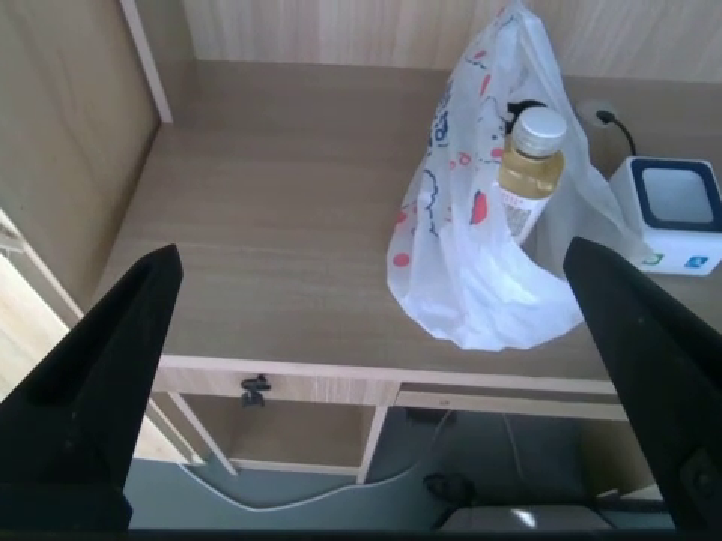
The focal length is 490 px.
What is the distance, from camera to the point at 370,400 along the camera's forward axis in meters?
0.557

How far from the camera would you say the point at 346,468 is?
94.9 centimetres

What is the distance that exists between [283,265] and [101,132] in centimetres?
23.0

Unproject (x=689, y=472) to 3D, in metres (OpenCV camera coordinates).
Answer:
(0.057, 0.035, 0.091)

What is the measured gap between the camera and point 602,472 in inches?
40.64

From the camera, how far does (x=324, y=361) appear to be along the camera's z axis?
445 millimetres

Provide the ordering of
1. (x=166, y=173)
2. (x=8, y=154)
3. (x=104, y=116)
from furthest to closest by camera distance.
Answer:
(x=166, y=173) > (x=104, y=116) > (x=8, y=154)

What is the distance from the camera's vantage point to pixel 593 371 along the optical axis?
0.460 metres

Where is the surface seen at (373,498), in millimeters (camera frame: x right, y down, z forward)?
(21, 467, 1025)

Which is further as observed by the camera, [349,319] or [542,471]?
[542,471]

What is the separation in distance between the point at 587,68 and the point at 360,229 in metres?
0.422

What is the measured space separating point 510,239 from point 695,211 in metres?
0.255

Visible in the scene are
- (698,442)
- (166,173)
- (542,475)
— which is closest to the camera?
(698,442)

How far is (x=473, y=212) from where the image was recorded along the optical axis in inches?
16.29

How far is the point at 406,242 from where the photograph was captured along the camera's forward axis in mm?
487

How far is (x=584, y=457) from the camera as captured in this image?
3.607 feet

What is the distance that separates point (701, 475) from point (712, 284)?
0.530m

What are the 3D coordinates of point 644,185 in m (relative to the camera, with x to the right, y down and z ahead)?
(0.277, -0.084, 0.521)

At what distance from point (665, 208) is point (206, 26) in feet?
1.902

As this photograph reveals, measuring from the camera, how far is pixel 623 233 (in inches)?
19.49

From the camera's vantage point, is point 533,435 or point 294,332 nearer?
point 294,332

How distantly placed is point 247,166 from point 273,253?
133mm

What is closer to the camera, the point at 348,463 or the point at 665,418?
the point at 665,418
